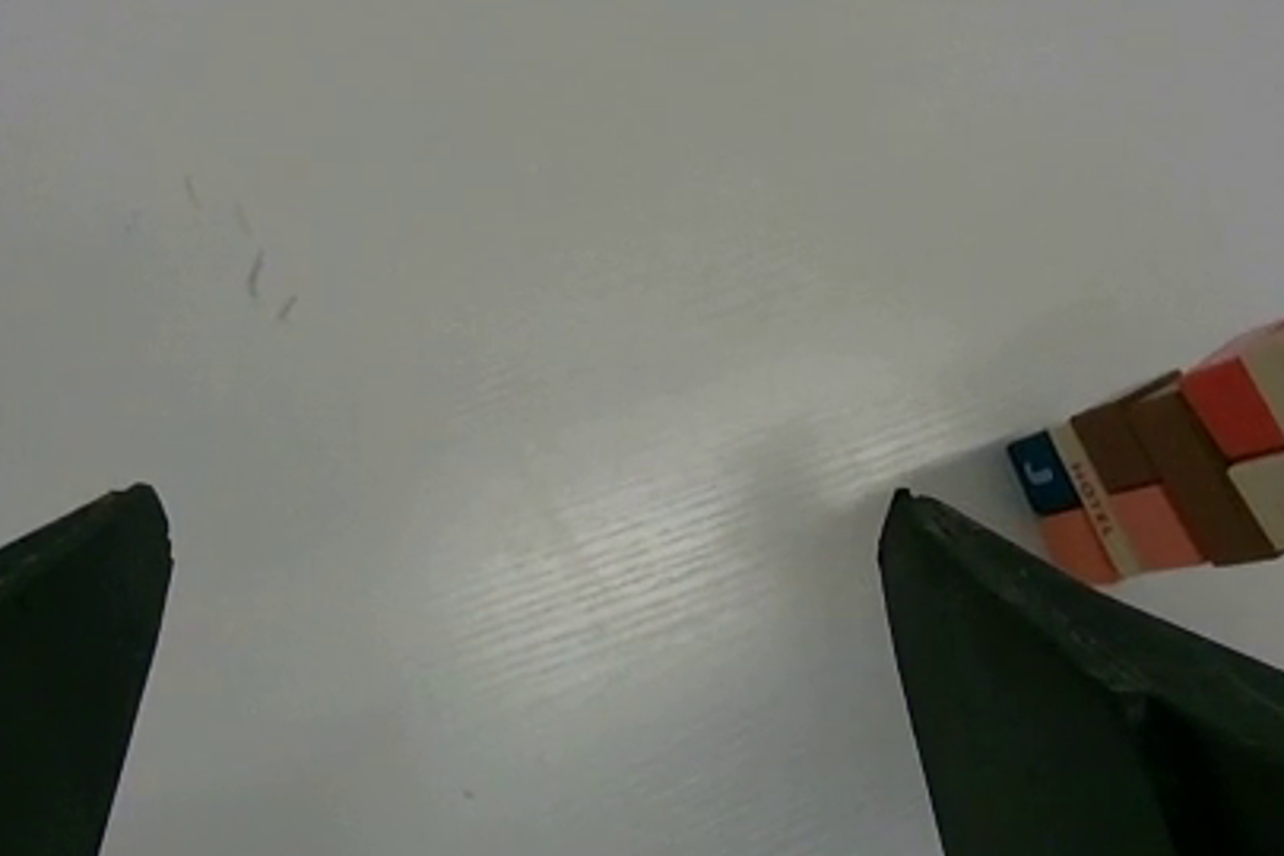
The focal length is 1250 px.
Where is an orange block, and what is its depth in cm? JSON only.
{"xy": [1158, 537], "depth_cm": 42.4}
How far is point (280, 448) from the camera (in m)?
0.434
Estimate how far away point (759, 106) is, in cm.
50.7
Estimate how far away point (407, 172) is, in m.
0.470
